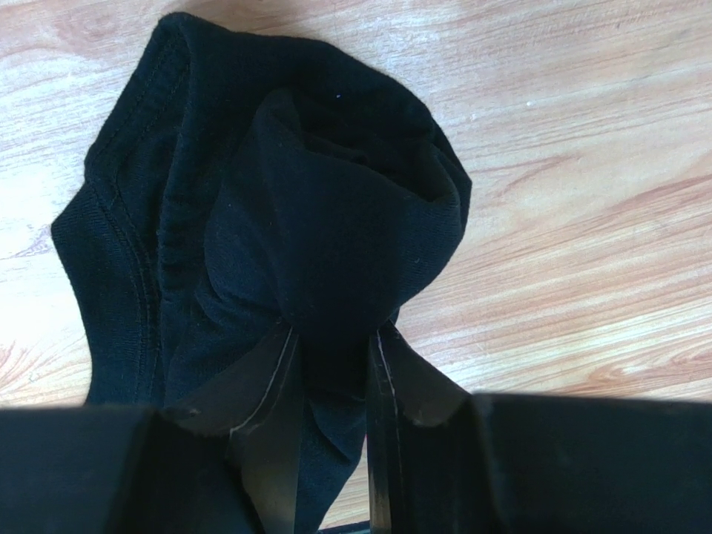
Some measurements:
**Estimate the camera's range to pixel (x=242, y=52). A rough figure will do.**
roughly 14 cm

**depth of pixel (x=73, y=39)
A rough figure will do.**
roughly 14 cm

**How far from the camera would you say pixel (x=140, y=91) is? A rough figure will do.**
roughly 14 cm

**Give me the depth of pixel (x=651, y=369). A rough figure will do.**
roughly 23 cm

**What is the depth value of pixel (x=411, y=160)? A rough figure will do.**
roughly 15 cm

